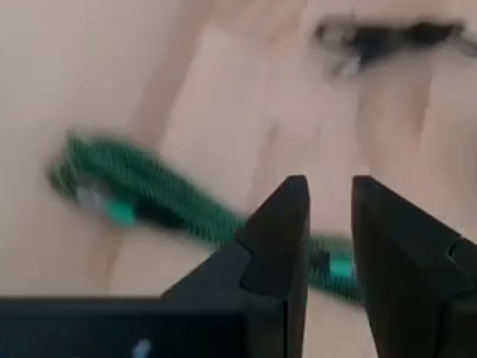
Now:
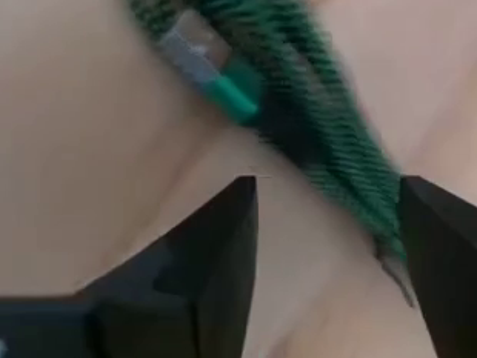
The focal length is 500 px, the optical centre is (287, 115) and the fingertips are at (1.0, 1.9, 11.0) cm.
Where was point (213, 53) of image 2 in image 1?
[104, 192]
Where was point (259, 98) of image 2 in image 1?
[137, 211]
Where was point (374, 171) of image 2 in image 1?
[219, 222]
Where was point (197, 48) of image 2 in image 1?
[97, 194]
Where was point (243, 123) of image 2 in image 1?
[135, 226]
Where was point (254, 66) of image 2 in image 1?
[127, 191]
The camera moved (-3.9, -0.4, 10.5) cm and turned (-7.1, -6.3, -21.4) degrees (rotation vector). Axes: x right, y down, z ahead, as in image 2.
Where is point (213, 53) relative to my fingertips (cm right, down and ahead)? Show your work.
Match in image 1: (104, 192)
Lens distortion: small
Without the rotation = (104, 192) rotated by (7.1, 6.3, 21.4) degrees = (160, 70)
Disparity in x = 160 - 213 = -53 px
Pixels from centre = 160 - 287 = -127 px
Depth = (focal length * move right - pixels from centre * move ahead) / disparity = (500 * (-3.9) - (-127) * 10.5) / (-53) = (-1950 - (-1333.5)) / (-53) = -616.5 / (-53) = 11.6 cm
Right of the camera = (x - centre x) * depth / focal length = (213 - 287) * 11.6 / 500 = -1.7 cm
Down from the camera = (y - centre y) * depth / focal length = (53 - 115) * 11.6 / 500 = -1.4 cm
Offset = (right, down, depth) - fingertips = (-1.7, -1.4, 11.6) - (1.0, 1.9, 11.0) = (-2.7, -3.3, 0.6) cm
Between the fingers? no
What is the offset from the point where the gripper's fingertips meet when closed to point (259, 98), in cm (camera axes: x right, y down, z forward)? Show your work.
Match in image 1: (137, 211)
Lens distortion: small
Without the rotation = (137, 211) rotated by (7.1, 6.3, 21.4) degrees = (183, 99)
Disparity in x = 183 - 259 = -76 px
Pixels from centre = 183 - 287 = -104 px
Depth = (focal length * move right - pixels from centre * move ahead) / disparity = (500 * (-3.9) - (-104) * 10.5) / (-76) = (-1950 - (-1092)) / (-76) = -858 / (-76) = 11.3 cm
Right of the camera = (x - centre x) * depth / focal length = (259 - 287) * 11.3 / 500 = -0.6 cm
Down from the camera = (y - centre y) * depth / focal length = (98 - 115) * 11.3 / 500 = -0.4 cm
Offset = (right, down, depth) - fingertips = (-0.6, -0.4, 11.3) - (1.0, 1.9, 11.0) = (-1.6, -2.3, 0.3) cm
Between the fingers? no
